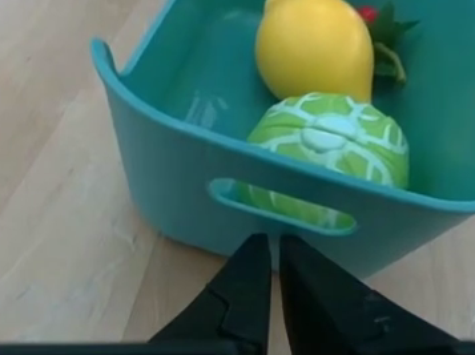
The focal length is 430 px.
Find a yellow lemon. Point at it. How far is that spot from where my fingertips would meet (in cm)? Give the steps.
Where the fingertips would meet: at (278, 257), depth ~ 11.0 cm
Yellow lemon: at (313, 40), depth ~ 15.0 cm
Ahead = object depth - fingertip depth = 15.0 - 11.0 = 4.0 cm
Right of the fingertips ~ 1.6 cm
Down from the fingertips ~ -6.9 cm
Total distance = sqrt(ahead**2 + right**2 + down**2) = sqrt(4.0**2 + 1.6**2 + (-6.9)**2) = 8.1 cm
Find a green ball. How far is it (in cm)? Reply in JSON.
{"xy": [329, 130], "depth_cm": 11.6}
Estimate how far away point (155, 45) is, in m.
0.131
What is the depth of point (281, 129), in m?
0.120
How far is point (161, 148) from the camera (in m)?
0.091
